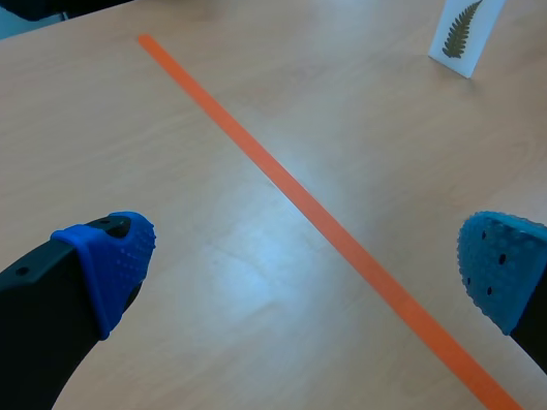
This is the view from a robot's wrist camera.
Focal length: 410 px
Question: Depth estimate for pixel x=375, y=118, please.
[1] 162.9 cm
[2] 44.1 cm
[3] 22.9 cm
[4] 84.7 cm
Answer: 2

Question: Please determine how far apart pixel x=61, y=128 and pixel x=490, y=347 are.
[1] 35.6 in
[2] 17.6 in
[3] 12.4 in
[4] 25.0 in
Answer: 2

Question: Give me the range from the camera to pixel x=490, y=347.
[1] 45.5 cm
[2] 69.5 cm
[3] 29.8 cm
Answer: 3

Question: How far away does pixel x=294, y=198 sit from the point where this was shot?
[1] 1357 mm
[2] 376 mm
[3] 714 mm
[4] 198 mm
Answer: 2

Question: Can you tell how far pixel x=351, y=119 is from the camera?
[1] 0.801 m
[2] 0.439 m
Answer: 2

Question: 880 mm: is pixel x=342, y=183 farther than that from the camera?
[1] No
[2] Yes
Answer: 1

